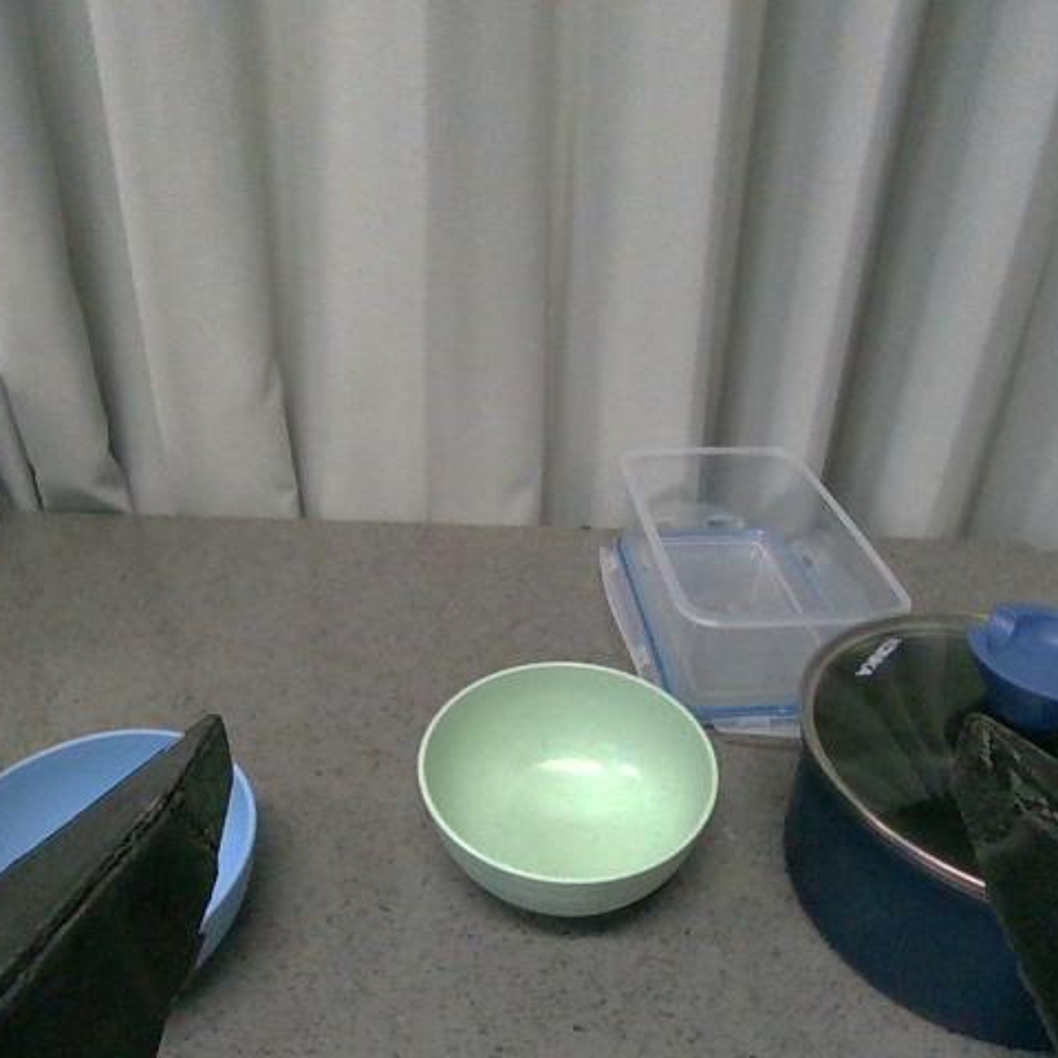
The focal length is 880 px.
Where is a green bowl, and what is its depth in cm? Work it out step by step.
Position in the image: (567, 781)
Edges: (441, 708), (684, 859)
Size in pixels = √((684 - 441)² + (859 - 708)²) = 286 px
Real size ≈ 13.5 cm
Distance from the camera = focal length × real size / size in pixels = 880 × 13.5 / 286 = 41.5 cm
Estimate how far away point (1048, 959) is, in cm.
8.6
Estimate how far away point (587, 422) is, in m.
0.670
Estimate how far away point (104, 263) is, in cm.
61.6
